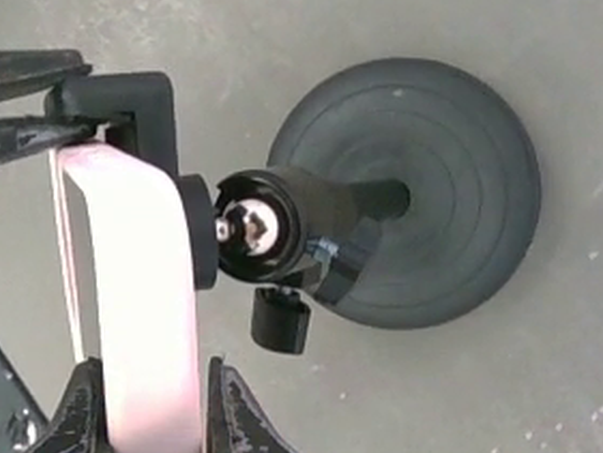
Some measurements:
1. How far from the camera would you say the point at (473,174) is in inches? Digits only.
13.6
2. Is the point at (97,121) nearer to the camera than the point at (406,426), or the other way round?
point at (97,121)
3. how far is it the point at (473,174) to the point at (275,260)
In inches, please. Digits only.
6.8
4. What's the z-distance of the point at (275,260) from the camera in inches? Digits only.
7.5
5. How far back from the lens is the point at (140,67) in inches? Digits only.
15.5
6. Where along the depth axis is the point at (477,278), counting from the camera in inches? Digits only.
13.8
